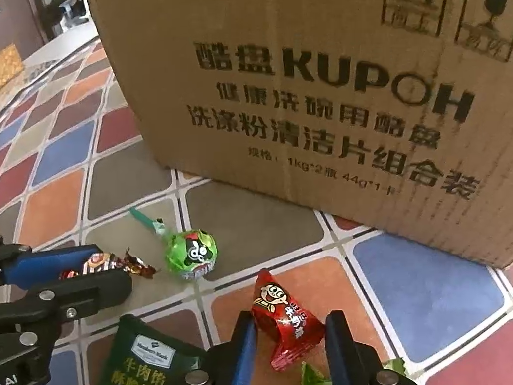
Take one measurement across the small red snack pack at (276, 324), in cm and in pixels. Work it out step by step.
True size: about 2.9 cm
Opposite edges: (253, 302), (306, 354)
Size in the image = sqrt((306 - 253)^2 + (354 - 302)^2) = 74 px
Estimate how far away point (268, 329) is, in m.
0.115
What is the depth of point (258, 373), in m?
0.121
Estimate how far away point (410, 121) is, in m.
0.093
